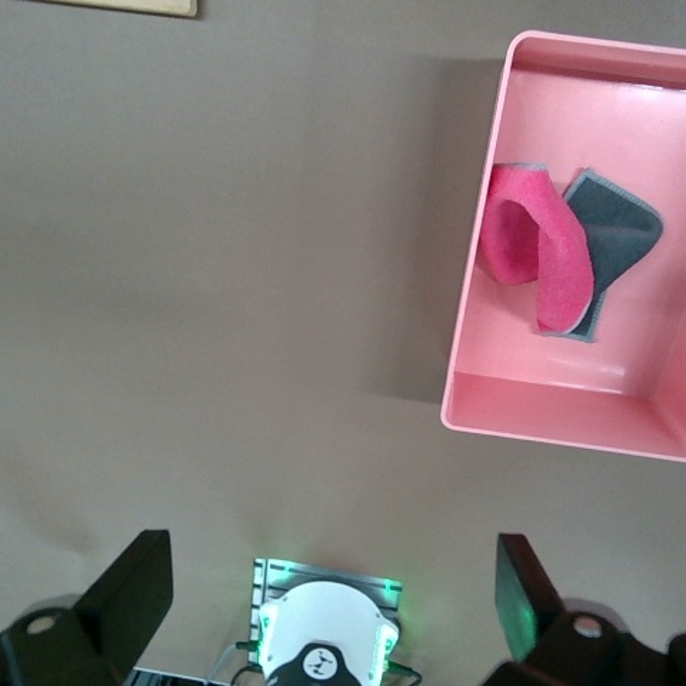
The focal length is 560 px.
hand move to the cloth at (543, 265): Right 15 cm, up 9 cm and forward 31 cm.
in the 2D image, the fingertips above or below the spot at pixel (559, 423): Below.
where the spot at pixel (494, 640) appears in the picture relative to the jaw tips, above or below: Below.
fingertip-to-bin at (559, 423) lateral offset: Right 19 cm.
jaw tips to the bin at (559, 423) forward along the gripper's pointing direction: 35 cm.
